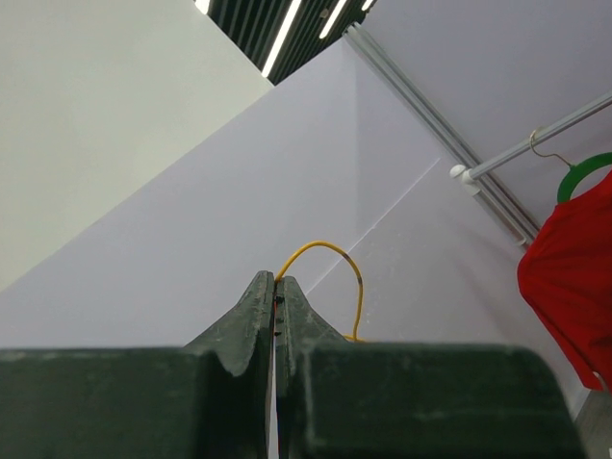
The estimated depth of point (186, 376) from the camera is 3 cm.
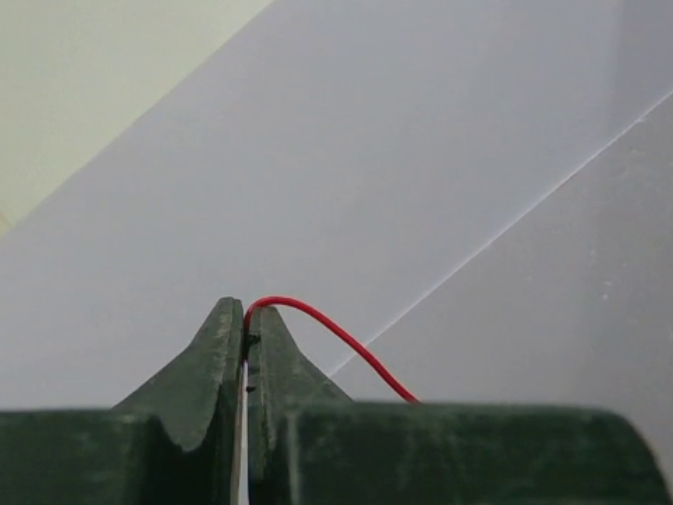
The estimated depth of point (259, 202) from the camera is 66 cm.
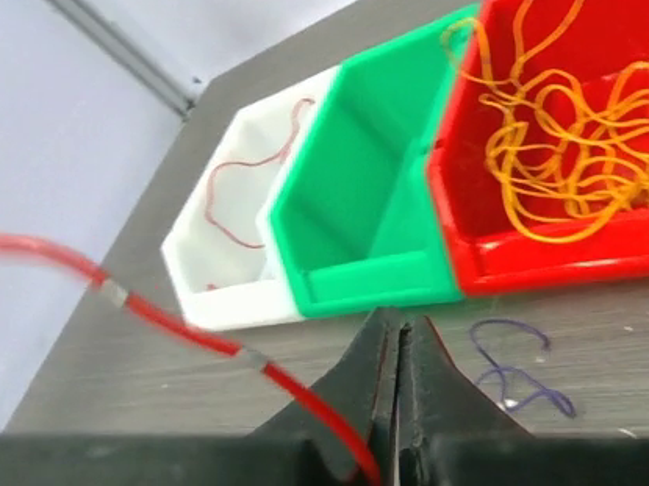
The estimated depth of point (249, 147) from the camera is 55 cm.
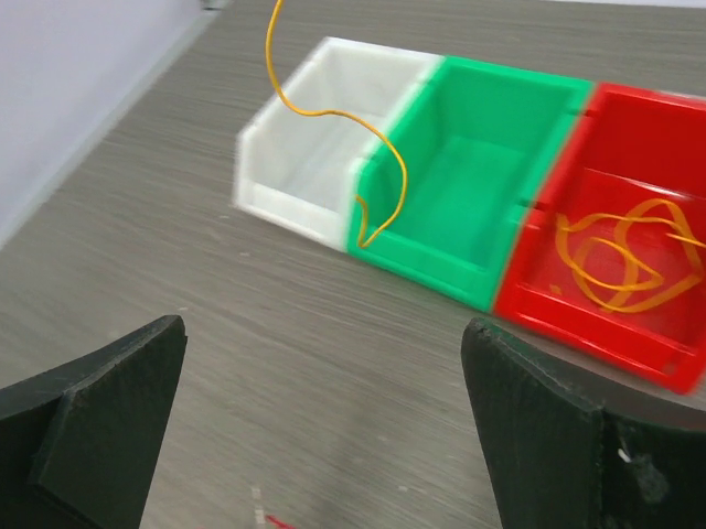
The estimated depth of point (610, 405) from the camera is 8 cm.
